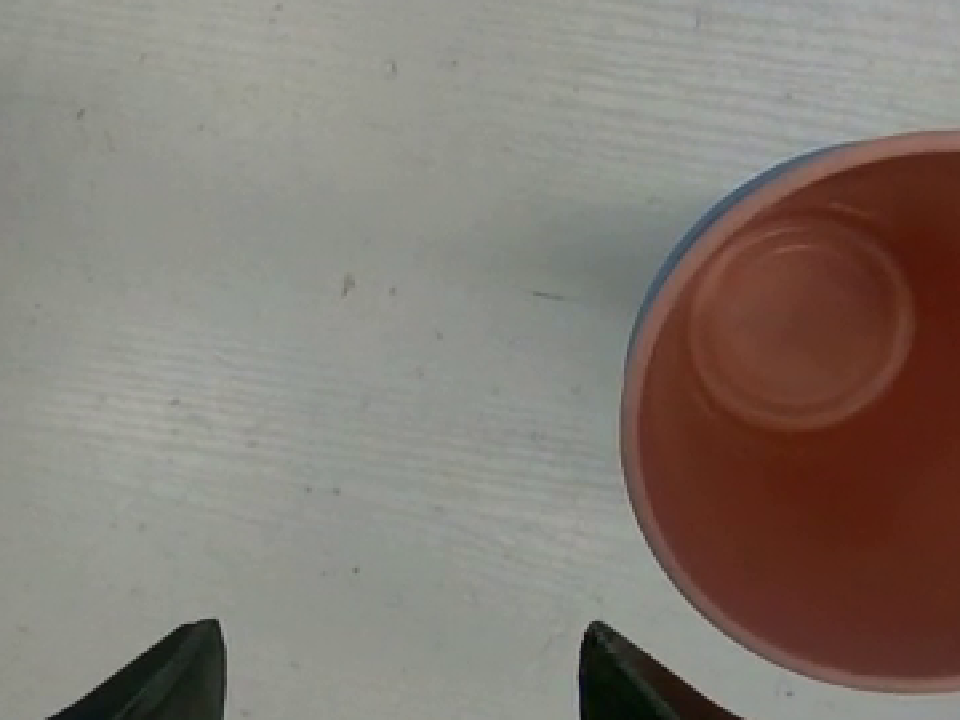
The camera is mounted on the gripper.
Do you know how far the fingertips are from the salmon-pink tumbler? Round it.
7 inches in a straight line.
